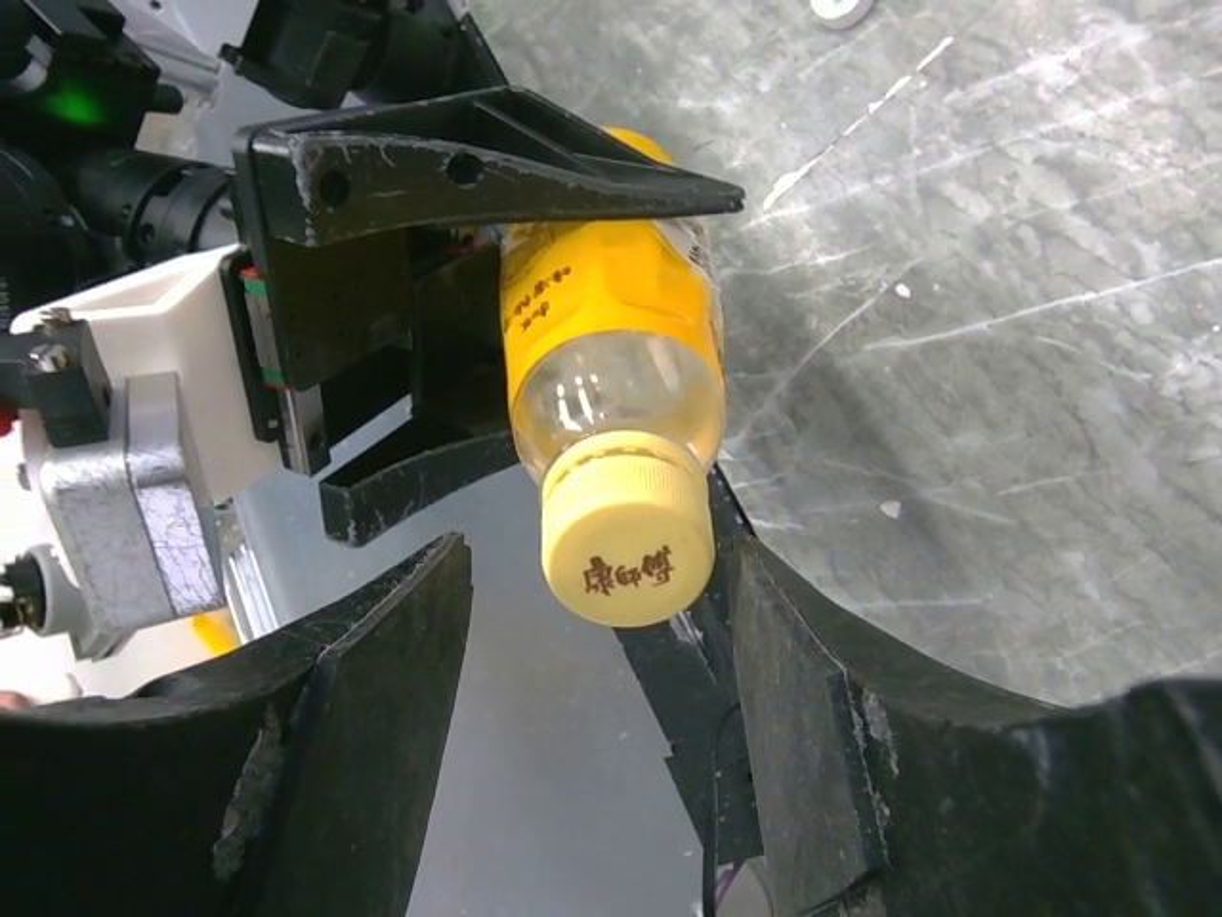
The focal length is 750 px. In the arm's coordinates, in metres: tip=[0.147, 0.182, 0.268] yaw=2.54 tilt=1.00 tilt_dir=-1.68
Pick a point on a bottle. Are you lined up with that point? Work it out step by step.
Bottle: at (608, 304)
Spot straight below the gripper: (947, 475)
Error right in the image ≈ -0.008 m
Error up in the image ≈ 0.050 m
Image right, in the arm's axes = (cos(yaw), sin(yaw)) = (cos(2.54), sin(2.54)) = (-0.824, 0.566)
Image up, in the arm's axes = (-sin(yaw), cos(yaw)) = (-0.566, -0.824)
Move = error right × image right + error up × image up = -0.008 × (-0.824, 0.566) + 0.050 × (-0.566, -0.824) = (-0.022, -0.046) m
New position = tip + move = (0.147, 0.182) + (-0.022, -0.046) = (0.125, 0.136) m
Distance to move = √((-0.022)² + (-0.046)²) = 0.051 m
Lined up (within 0.02 m)? 0.051 ≥ 0.02, so no
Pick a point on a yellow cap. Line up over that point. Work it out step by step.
Yellow cap: at (631, 549)
Spot straight below the gripper: (947, 475)
Error right in the image ≈ 0.019 m (measured parallel to the ground, though from here the point appears left of the landing spot)
Error up in the image ≈ 0.004 m
Image right, in the arm's axes = (cos(yaw), sin(yaw)) = (cos(2.54), sin(2.54)) = (-0.824, 0.566)
Image up, in the arm's axes = (-sin(yaw), cos(yaw)) = (-0.566, -0.824)
Move = error right × image right + error up × image up = 0.019 × (-0.824, 0.566) + 0.004 × (-0.566, -0.824) = (-0.018, 0.007) m
New position = tip + move = (0.147, 0.182) + (-0.018, 0.007) = (0.129, 0.189) m
Distance to move = √((-0.018)² + 0.007²) = 0.019 m
Lined up to begin with (within 0.02 m)? 0.019 < 0.02, so yes
